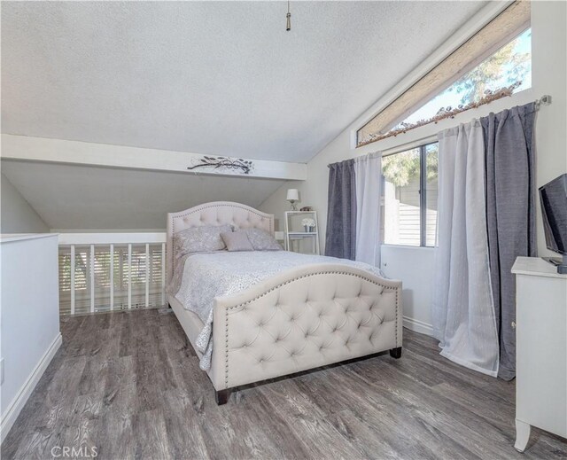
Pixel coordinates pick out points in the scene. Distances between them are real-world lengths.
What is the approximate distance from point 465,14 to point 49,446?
3.85m

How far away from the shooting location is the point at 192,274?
2705mm

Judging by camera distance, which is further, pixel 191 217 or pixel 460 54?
pixel 191 217

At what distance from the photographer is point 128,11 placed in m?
2.11

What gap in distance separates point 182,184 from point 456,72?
11.9 ft

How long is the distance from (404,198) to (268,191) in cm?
259

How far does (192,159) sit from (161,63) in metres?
1.56

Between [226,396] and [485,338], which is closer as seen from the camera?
[226,396]

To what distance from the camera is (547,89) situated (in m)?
2.03

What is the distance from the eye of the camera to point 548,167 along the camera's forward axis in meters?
2.03

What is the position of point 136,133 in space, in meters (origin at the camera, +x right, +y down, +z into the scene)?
(-1.66, -1.09, 3.43)

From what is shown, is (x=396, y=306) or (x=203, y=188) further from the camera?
(x=203, y=188)

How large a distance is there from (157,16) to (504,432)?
3.29 meters

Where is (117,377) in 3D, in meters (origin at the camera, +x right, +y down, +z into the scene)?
(-1.11, 0.98, 2.03)

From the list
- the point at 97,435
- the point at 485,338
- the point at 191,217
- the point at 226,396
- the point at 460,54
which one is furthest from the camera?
the point at 191,217

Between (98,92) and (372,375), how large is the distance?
3.28 metres

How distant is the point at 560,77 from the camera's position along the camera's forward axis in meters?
1.97

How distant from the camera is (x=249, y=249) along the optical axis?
142 inches

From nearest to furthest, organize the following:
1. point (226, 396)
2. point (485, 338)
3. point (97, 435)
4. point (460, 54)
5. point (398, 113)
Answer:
point (97, 435) → point (226, 396) → point (485, 338) → point (460, 54) → point (398, 113)

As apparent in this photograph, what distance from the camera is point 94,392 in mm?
1837

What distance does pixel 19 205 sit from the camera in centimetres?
399

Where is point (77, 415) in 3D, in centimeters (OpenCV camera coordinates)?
(-109, 98, 160)

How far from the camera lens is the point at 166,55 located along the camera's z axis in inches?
97.5
